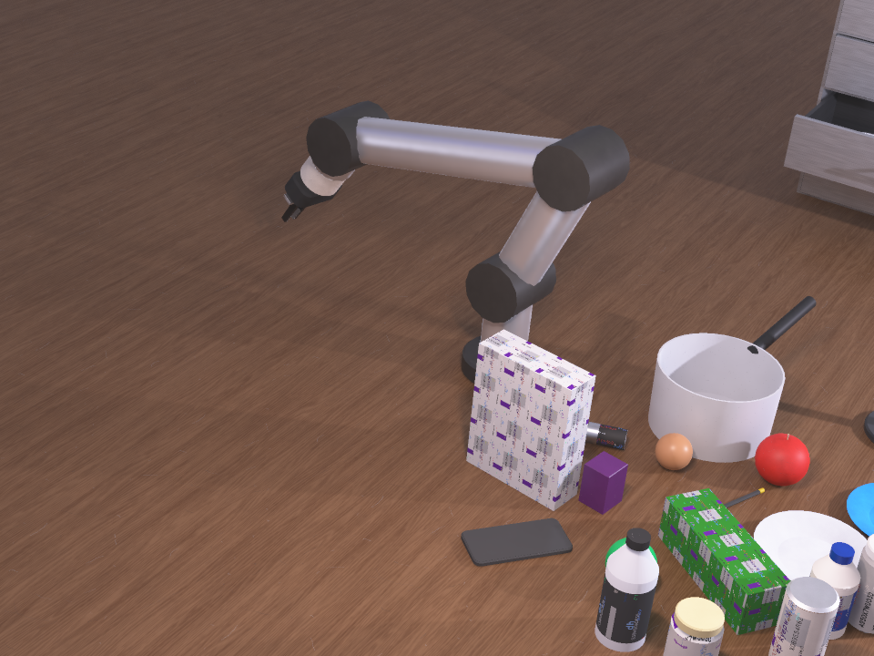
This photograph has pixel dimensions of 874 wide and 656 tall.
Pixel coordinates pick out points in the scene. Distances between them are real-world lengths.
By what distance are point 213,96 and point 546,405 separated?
160.3 centimetres

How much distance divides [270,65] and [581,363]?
144.6 cm

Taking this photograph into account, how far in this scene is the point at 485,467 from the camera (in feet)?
6.930

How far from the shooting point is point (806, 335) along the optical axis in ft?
8.328

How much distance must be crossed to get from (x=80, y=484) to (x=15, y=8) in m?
2.059

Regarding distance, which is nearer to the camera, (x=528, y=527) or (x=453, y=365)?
(x=528, y=527)

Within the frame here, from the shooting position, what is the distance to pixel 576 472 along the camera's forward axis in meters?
2.055

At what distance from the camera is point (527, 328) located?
2.296 metres

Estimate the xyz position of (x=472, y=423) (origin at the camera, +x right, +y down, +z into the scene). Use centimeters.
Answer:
(5.2, 14.2, 209.7)

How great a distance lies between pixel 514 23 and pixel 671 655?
2465 millimetres

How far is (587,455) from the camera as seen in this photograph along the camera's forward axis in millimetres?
2174

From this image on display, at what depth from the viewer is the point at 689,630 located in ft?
5.664

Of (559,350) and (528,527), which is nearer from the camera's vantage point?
(528,527)

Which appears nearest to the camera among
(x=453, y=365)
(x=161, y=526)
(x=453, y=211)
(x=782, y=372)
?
(x=161, y=526)

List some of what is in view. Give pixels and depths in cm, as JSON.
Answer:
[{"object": "box", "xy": [723, 559], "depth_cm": 187.2}, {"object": "bottle", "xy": [627, 594], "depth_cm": 176.1}]

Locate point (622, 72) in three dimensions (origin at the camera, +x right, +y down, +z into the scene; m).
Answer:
(0.477, -0.658, 3.618)

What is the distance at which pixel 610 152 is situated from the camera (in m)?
2.073

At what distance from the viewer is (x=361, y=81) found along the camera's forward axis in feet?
11.246
